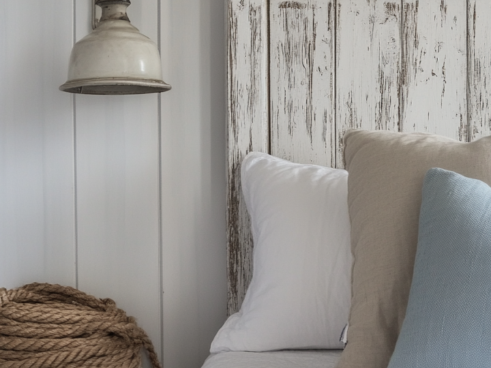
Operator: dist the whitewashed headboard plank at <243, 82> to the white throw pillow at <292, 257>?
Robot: around 0.41 meters
